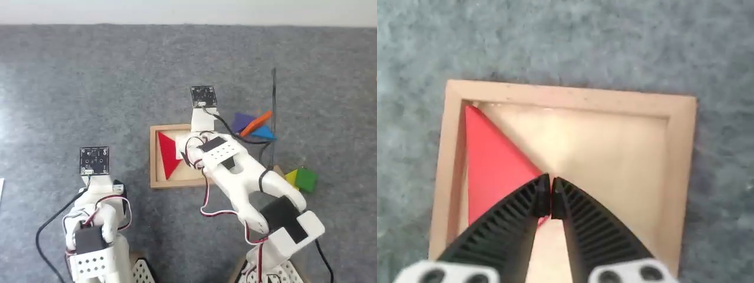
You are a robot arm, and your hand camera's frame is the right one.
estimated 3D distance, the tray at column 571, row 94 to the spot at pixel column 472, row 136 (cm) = 6
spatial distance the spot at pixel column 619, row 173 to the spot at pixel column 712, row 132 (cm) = 4
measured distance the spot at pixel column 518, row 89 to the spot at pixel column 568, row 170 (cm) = 5
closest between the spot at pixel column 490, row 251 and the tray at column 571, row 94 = spot at pixel column 490, row 251
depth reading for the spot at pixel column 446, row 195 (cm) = 15
